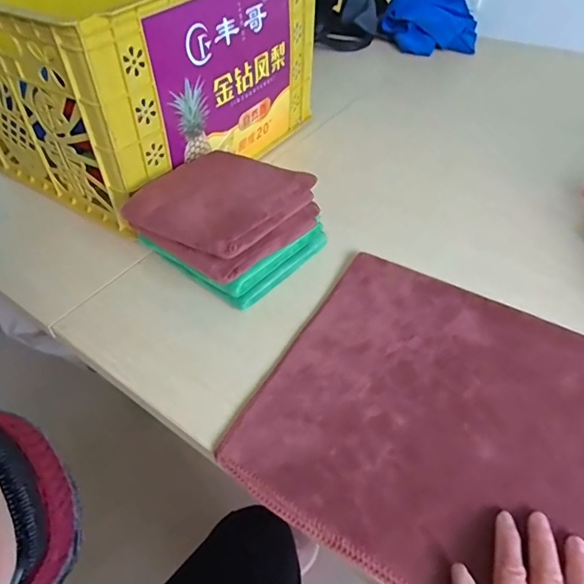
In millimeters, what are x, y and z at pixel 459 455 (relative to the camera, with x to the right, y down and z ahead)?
(142, 139, 419)

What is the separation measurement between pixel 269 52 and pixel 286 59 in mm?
57

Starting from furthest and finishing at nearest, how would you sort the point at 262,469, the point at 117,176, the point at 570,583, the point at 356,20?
the point at 356,20 > the point at 117,176 > the point at 262,469 > the point at 570,583

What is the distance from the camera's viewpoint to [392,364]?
0.49m

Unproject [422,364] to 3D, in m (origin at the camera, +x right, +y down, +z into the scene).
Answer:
(0.131, 0.073, 0.489)

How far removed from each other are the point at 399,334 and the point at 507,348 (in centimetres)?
10.9

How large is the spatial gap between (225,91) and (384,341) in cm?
41.7

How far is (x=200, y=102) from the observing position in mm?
620

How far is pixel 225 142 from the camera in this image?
0.70 meters

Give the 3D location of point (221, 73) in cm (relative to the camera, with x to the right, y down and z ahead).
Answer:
(-9.9, -30.5, 63.0)

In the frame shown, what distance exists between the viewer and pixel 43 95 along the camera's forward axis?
1.861ft

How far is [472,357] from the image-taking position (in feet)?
1.62

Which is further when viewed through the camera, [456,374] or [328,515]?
[456,374]

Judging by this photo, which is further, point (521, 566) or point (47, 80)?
point (47, 80)

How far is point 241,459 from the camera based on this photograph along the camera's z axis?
0.42 meters

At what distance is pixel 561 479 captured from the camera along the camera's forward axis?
408mm

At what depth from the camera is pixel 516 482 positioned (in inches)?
15.94

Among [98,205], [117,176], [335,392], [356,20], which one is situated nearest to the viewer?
[335,392]

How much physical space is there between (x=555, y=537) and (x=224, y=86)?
620mm

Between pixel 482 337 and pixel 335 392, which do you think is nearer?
pixel 335 392

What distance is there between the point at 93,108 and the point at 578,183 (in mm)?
687

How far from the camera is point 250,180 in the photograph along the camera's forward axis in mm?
557

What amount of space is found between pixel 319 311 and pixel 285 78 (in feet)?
1.48
